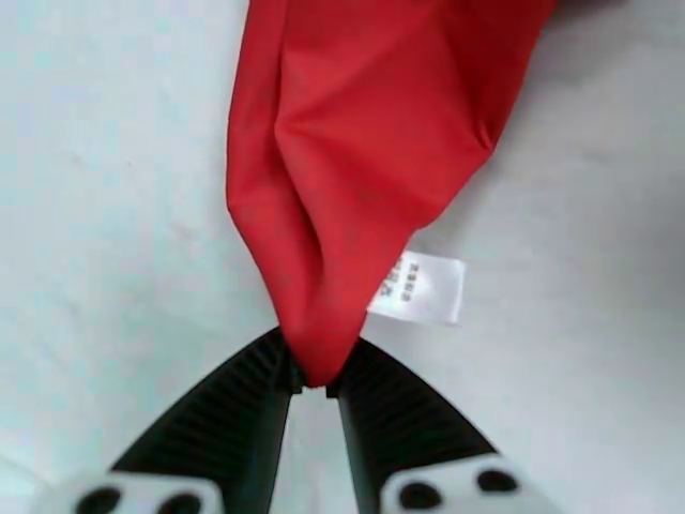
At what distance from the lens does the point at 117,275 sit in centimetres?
19.2

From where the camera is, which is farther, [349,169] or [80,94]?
[80,94]

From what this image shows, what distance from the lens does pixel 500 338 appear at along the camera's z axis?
0.150 metres

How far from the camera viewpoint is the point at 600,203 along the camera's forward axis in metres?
0.140

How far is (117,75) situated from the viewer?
0.618 feet

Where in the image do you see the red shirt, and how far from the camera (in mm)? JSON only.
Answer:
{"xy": [364, 127], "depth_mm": 133}

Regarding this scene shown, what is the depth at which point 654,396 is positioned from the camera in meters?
0.139

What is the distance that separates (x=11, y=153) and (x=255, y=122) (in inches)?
5.09

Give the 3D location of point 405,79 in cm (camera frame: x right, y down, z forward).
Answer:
(1.8, -4.9, 13.5)

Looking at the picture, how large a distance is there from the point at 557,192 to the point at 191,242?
12.7 cm

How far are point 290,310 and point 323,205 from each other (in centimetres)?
2.9

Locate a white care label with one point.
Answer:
(423,287)

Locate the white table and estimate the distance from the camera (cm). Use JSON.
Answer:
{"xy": [96, 193], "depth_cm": 19.3}

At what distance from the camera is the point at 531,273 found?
147mm

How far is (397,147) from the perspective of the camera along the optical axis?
0.440 feet

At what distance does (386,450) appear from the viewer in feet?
0.285

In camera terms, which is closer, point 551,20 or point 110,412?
point 551,20

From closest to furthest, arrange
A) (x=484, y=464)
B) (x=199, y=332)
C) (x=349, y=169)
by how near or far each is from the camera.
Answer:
(x=484, y=464)
(x=349, y=169)
(x=199, y=332)

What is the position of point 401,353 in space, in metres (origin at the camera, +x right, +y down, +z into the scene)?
(0.020, 0.032, 0.160)

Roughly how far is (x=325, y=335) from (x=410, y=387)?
0.027 m
